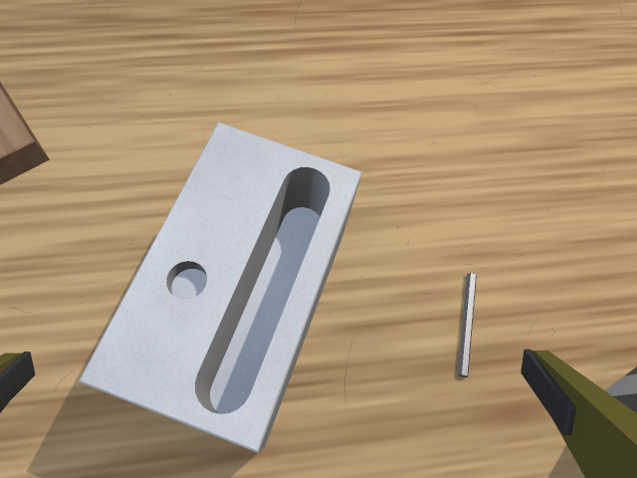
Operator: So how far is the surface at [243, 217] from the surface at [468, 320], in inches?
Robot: 4.2 inches
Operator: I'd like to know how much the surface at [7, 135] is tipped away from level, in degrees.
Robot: 0°
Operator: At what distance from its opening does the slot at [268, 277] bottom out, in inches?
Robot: 1.2 inches
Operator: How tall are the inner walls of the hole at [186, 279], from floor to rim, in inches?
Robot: 0.3 inches
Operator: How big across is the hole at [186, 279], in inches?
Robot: 0.5 inches
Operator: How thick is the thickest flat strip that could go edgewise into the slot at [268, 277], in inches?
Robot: 0.6 inches
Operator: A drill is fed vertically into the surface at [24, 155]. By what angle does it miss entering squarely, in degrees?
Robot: 90°
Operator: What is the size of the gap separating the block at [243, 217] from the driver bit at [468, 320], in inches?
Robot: 2.2 inches
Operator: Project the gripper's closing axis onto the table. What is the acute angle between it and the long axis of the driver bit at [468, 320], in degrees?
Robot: 78°
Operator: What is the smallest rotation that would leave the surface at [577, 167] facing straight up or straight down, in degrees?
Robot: 0°
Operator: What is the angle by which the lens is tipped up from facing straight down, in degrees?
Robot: 22°
